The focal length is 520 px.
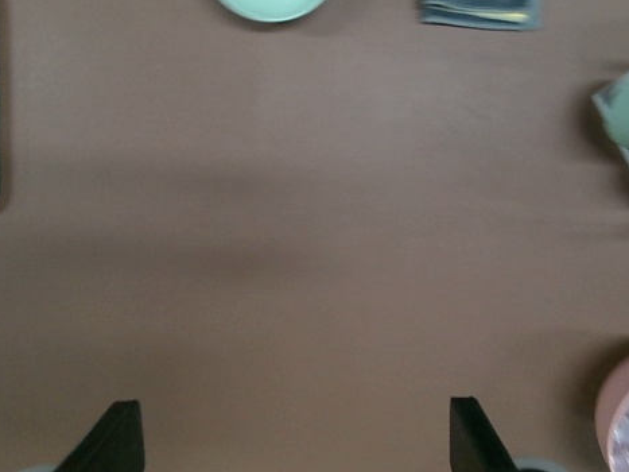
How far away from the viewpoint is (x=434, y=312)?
0.608 m

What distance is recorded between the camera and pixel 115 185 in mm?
587

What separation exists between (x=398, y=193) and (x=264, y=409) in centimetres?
30.3

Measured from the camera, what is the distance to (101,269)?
0.607 meters

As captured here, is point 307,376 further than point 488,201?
Yes

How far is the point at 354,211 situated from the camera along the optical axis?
0.586 metres

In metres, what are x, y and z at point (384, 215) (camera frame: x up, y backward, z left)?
(0.024, -0.587, -0.079)

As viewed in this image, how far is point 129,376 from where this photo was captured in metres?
0.631

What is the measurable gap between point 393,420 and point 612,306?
0.956ft

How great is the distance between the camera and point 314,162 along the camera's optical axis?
57.7 cm

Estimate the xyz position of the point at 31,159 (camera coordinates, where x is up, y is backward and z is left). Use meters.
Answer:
(0.085, -0.584, 0.314)

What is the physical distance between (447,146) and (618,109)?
0.559 feet

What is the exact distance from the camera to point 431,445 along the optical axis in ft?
2.103

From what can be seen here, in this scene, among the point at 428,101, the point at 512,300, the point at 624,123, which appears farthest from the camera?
the point at 512,300

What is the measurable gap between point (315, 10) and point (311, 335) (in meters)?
0.363

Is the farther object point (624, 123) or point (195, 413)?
point (195, 413)

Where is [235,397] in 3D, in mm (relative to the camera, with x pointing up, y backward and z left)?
(-192, -634, 94)

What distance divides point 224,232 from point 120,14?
259mm

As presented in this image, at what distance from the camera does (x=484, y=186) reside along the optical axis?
578 millimetres

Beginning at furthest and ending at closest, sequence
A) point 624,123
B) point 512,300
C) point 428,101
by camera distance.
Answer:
point 512,300, point 428,101, point 624,123

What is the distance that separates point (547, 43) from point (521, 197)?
0.554 feet

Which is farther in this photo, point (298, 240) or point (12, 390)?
point (12, 390)

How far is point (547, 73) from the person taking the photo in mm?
552
